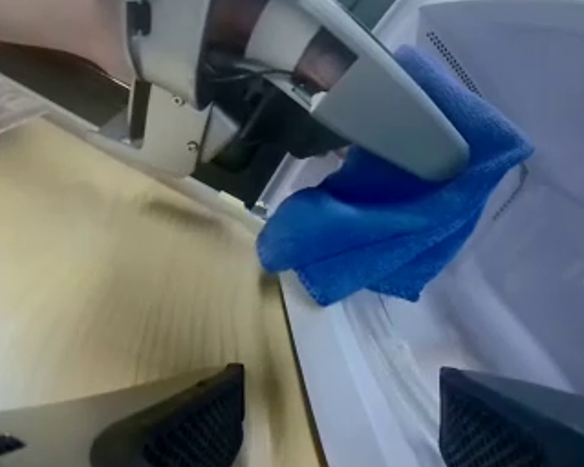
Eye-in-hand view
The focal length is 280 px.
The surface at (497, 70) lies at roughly 16.1 cm from the camera.
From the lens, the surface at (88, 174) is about 17.8 cm away.
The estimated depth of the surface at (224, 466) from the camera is 6.3 cm.
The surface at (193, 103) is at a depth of 10.3 cm.
